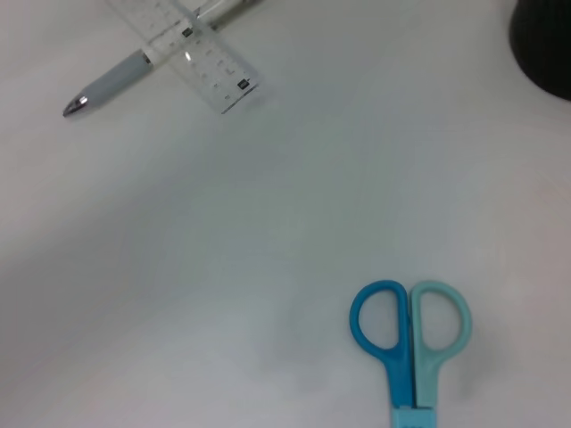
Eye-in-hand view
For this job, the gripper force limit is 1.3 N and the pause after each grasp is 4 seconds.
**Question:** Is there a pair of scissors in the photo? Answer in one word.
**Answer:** Yes

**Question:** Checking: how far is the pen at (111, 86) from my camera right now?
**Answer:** Somewhere near 29.6cm.

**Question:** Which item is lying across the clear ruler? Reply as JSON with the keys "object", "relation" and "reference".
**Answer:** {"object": "pen", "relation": "crossing", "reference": "clear ruler"}

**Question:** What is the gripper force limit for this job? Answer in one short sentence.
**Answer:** The gripper force limit is 1.3 N.

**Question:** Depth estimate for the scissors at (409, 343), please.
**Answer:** Estimated at 23.8cm.

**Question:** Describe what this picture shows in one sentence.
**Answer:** A pale surface holds a pen crossed with a clear ruler at the upper left, a pair of blue and light teal scissors at the lower right, and part of a black object in the upper right corner.

